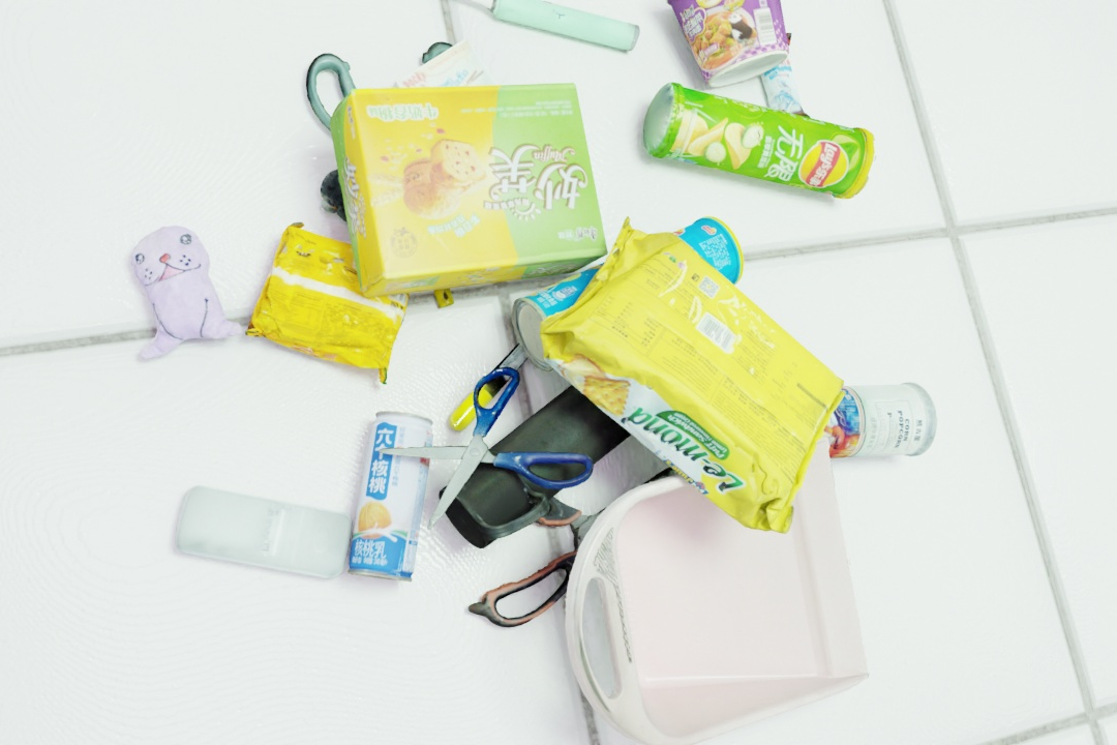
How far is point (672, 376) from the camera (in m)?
0.727
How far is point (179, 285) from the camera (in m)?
0.764
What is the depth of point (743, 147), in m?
0.890
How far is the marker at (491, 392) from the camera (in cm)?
84.5
